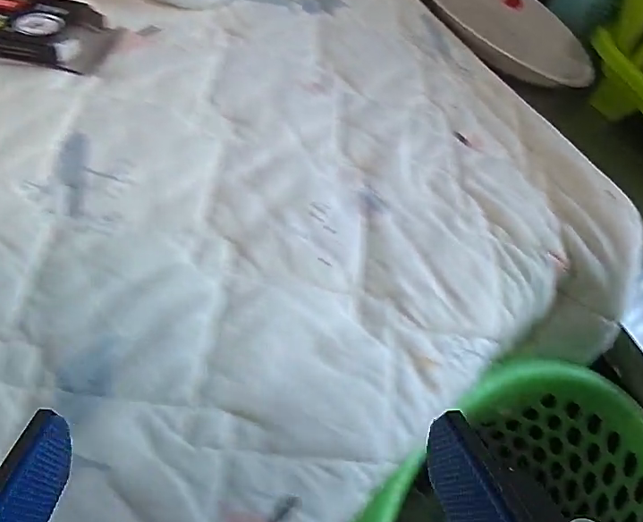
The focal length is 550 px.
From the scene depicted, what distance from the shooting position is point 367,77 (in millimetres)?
340

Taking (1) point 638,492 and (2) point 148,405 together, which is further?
(1) point 638,492

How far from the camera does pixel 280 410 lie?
20.7cm

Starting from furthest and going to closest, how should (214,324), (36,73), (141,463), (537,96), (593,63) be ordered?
(593,63) → (537,96) → (36,73) → (214,324) → (141,463)

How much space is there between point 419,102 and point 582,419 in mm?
241

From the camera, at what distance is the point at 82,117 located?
250 millimetres

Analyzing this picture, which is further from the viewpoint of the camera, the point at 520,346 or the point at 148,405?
the point at 520,346

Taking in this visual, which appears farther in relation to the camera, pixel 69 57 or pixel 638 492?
pixel 638 492

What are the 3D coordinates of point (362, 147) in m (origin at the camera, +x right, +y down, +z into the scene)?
(0.023, -0.063, 0.302)

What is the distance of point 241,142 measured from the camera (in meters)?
0.274

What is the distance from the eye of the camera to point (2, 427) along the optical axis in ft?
0.541

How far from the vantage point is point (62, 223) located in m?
0.216

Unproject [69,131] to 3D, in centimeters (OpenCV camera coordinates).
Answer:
(-12.0, -6.4, 24.2)

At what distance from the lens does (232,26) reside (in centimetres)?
32.7

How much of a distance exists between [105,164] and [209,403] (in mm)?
121

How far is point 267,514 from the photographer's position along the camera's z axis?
0.605 feet

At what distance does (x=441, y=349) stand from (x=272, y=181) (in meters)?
0.113

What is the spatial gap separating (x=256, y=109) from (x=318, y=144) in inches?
1.54

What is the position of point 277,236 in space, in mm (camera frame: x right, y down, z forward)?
(-20, -11, 249)

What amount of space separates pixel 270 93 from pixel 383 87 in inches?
3.13

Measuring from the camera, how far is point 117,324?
202 millimetres

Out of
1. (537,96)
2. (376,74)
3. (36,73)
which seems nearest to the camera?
(36,73)

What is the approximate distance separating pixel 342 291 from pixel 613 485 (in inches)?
11.00
